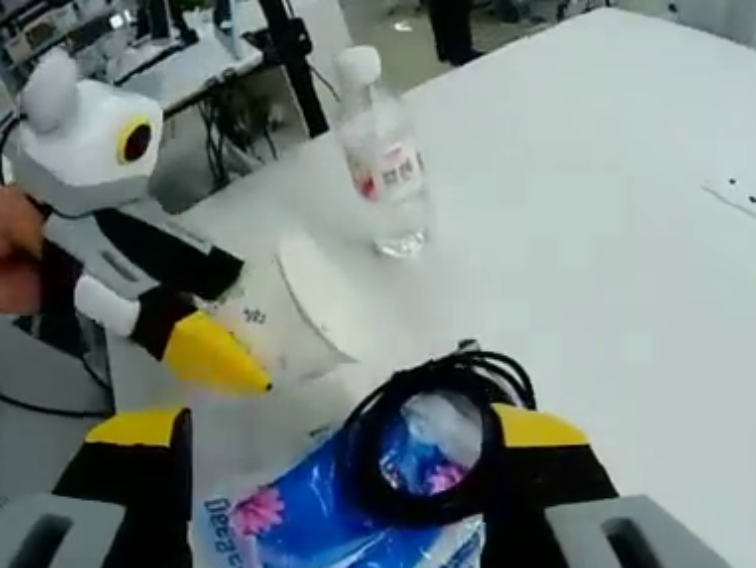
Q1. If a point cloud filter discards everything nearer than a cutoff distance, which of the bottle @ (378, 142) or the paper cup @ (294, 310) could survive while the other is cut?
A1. the bottle

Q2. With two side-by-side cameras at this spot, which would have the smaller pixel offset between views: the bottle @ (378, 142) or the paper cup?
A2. the bottle

